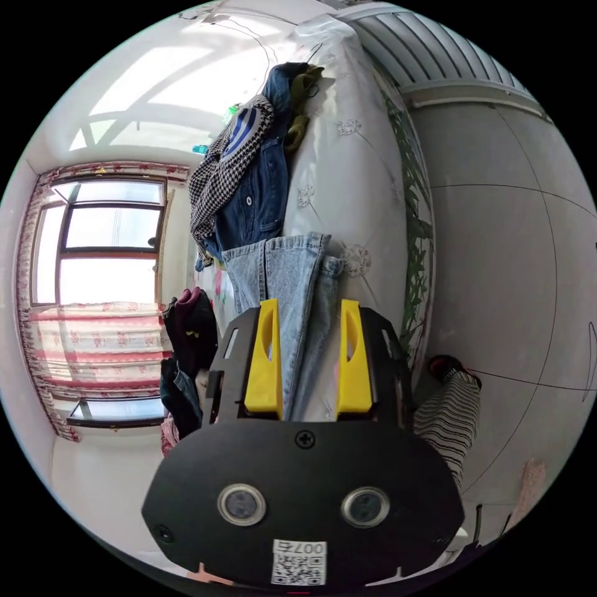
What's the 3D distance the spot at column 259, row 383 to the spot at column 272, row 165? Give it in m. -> 0.302 metres
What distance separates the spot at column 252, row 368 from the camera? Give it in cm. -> 7.3 centimetres
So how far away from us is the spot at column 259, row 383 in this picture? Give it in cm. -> 6.7 centimetres
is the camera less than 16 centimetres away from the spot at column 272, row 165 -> no
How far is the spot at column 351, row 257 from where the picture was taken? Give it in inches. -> 6.3 inches
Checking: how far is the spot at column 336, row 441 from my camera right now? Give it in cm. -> 4.3 centimetres
